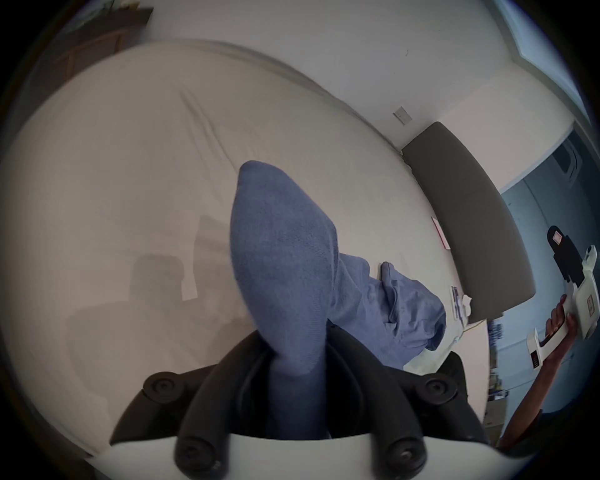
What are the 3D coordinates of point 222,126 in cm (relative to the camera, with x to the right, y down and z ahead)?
(-12.7, -18.7, 23.4)

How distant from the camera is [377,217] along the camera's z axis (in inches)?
15.03

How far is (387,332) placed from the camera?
22.4 cm

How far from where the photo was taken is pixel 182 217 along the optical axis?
15.1 centimetres

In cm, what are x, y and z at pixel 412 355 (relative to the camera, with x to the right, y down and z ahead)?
(19.8, 20.3, 23.1)

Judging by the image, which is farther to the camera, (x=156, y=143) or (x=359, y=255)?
(x=359, y=255)

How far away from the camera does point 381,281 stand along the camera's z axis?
27.6 cm

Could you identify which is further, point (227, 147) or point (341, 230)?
point (341, 230)

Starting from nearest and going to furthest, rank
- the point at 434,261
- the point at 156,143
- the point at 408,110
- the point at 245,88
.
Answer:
the point at 156,143 → the point at 245,88 → the point at 434,261 → the point at 408,110

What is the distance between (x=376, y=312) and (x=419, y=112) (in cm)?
163.3

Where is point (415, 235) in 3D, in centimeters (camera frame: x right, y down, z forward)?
(37.9, -1.6, 50.8)

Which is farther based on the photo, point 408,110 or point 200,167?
point 408,110

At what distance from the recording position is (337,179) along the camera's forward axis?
34.9cm

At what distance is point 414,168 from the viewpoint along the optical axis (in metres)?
1.197

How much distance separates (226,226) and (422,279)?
49.3 centimetres

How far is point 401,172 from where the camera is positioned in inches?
33.70

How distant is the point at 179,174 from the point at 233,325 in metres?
0.173

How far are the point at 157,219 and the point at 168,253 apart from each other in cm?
3.7

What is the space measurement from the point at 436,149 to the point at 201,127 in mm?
1568

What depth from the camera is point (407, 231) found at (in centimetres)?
47.3

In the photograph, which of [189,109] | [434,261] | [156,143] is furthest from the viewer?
[434,261]

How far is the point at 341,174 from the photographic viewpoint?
37.1 cm

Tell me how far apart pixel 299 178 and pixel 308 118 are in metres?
0.295
